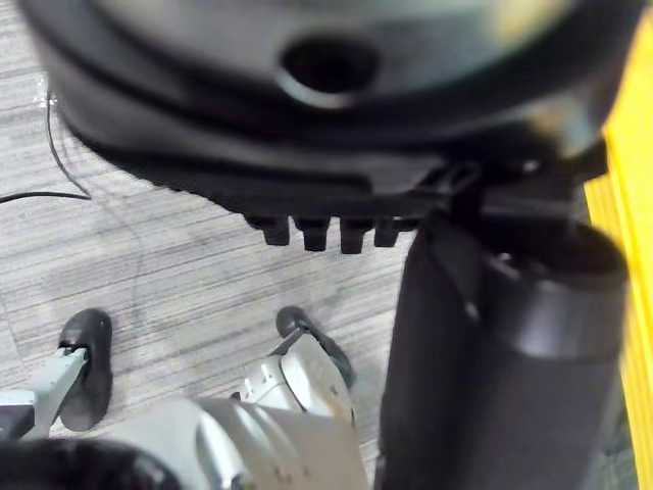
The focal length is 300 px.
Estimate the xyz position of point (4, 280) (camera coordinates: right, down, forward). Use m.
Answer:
(-0.566, 0.026, 0.501)

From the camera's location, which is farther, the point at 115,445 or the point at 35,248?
the point at 35,248

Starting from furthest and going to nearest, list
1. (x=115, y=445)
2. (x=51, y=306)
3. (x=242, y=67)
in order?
(x=51, y=306) → (x=115, y=445) → (x=242, y=67)

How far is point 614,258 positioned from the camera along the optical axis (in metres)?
0.04

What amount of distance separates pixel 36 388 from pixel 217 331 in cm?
24.7

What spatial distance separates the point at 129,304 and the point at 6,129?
1.121 ft

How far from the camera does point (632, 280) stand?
1.576 feet

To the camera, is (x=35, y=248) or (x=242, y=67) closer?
(x=242, y=67)

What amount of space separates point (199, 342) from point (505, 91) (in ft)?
2.04

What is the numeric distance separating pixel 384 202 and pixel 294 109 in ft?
0.09

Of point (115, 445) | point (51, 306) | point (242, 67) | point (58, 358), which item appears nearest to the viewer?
point (242, 67)

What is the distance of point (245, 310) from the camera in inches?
22.56

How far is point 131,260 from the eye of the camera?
0.53 metres

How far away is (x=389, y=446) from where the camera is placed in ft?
0.23

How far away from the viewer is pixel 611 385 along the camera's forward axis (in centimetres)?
4.1

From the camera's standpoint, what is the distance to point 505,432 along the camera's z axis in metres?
0.04

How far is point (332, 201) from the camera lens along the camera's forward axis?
65 millimetres

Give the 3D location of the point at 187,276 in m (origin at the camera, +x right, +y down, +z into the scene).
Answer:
(-0.277, 0.022, 0.549)

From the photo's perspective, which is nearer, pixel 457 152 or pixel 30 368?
pixel 457 152

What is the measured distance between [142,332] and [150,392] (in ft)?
0.38

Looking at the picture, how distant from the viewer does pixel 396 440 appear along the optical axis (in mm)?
63

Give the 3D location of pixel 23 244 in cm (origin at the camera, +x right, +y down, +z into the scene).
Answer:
(-52.9, -3.4, 50.1)
